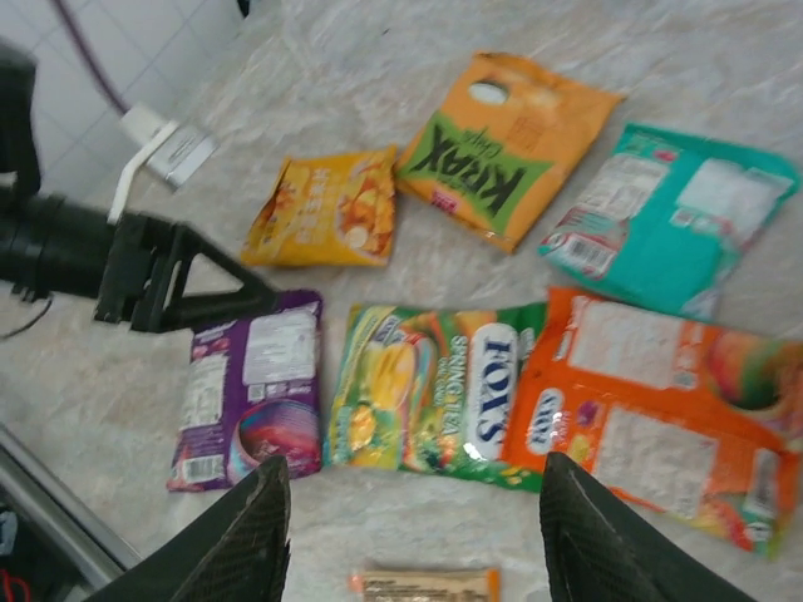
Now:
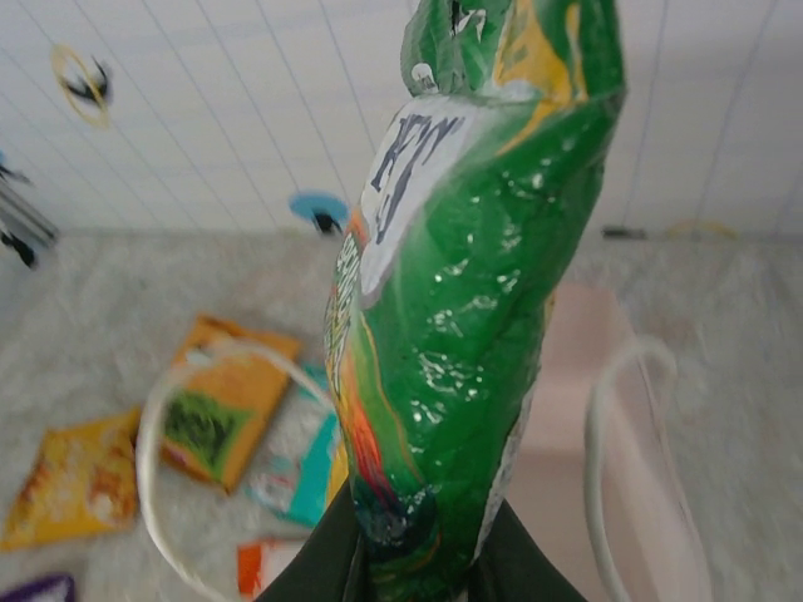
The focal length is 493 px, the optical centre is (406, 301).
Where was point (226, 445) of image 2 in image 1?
[512, 198]
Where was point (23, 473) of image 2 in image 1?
[259, 199]
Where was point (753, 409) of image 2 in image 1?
out of view
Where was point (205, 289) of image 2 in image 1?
[464, 39]
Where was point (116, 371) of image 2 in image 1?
[356, 115]
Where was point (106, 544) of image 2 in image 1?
[353, 280]
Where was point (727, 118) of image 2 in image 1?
out of view
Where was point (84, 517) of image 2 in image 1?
[335, 244]
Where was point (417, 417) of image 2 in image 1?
moved
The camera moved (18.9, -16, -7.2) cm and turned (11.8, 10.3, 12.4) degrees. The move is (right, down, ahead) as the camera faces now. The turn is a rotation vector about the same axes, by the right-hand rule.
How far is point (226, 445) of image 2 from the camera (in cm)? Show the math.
In image 1: (512, 198)
Lens distortion: small
Without the rotation = (512, 198) rotated by (-11.8, -10.3, -12.4) degrees = (408, 291)
Parallax in x = 408 - 226 = 182 px
Pixels from centre = 408 - 406 = 2 px
Depth = (focal length · move right - pixels from centre · move ahead) / parallax = (493 · 18.9 - 2 · (-7.2)) / 182 = (9317.7 - (-14.4)) / 182 = 9332.1 / 182 = 51.3 cm
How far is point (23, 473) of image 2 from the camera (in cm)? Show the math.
In image 1: (259, 199)
Lens distortion: small
Without the rotation = (259, 199) rotated by (-11.8, -10.3, -12.4) degrees = (150, 343)
Parallax in y = 343 - 473 = -130 px
Pixels from centre = 343 - 301 = 42 px
Depth = (focal length · move down - pixels from centre · move ahead) / parallax = (493 · (-16) - 42 · (-7.2)) / (-130) = (-7888 - (-302.4)) / (-130) = -7585.6 / (-130) = 58.4 cm
